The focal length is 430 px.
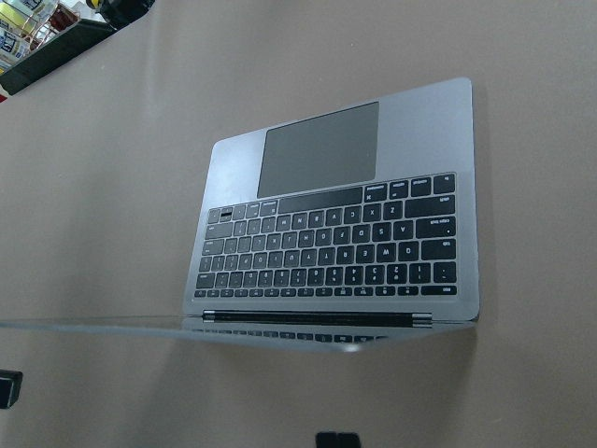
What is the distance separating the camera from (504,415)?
0.285 metres

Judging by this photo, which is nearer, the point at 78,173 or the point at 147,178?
the point at 147,178

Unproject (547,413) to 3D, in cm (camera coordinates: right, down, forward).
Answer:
(15.8, 12.0, 27.3)

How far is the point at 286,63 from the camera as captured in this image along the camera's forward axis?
524 millimetres

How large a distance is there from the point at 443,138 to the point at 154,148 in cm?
41.5

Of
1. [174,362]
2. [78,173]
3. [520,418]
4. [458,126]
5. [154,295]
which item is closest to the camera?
[520,418]

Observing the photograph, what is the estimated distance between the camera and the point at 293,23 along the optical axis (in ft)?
1.777

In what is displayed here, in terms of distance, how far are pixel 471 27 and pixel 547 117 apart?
0.124 meters

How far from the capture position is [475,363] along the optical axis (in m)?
0.304

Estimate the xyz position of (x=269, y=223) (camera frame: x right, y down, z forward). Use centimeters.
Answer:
(-3.0, 0.0, 44.1)

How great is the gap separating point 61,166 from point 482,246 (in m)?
0.718

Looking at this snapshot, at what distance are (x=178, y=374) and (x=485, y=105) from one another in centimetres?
39.2

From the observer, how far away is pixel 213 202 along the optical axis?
0.500m

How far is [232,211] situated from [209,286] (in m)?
0.085

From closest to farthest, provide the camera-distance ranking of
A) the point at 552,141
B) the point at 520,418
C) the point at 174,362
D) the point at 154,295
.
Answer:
the point at 520,418 → the point at 552,141 → the point at 174,362 → the point at 154,295

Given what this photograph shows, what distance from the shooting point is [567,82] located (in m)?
0.334

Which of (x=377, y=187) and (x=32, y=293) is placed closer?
(x=377, y=187)

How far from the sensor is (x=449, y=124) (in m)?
0.368

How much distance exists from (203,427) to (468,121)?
1.207 feet

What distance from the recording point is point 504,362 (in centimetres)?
29.5

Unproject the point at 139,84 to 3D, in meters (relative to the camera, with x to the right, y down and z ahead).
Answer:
(-0.260, -0.229, 0.707)

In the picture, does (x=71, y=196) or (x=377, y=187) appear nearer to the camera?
(x=377, y=187)

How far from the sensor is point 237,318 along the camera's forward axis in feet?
1.389
